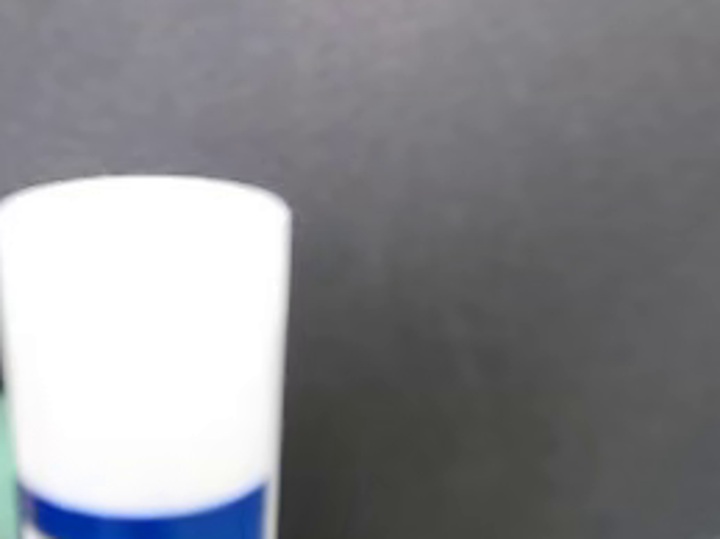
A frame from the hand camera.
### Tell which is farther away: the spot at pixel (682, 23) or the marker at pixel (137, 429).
Looks like the spot at pixel (682, 23).

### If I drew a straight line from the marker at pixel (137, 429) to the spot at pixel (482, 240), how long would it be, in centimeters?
My estimate is 3.6 centimeters.

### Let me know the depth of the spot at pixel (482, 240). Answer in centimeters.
Maybe 8.1 centimeters.

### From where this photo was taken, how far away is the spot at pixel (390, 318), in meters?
Close to 0.082 meters.

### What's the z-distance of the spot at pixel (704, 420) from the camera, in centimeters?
I'd estimate 8.6 centimeters.

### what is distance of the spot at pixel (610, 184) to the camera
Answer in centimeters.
Close to 8.1 centimeters.

